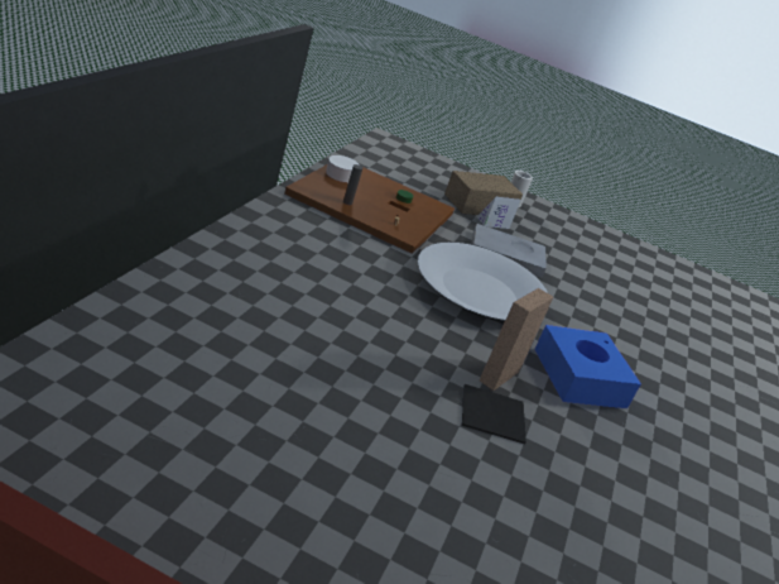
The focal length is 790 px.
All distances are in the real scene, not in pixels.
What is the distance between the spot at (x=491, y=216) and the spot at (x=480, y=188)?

49 mm

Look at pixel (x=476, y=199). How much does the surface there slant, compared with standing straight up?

0°

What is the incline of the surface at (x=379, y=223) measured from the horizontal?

2°

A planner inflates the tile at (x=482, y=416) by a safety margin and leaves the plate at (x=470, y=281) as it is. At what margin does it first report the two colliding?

127 mm

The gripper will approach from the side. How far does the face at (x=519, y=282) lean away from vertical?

65°

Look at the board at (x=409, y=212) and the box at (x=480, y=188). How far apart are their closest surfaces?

20 mm

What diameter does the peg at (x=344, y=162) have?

48 mm

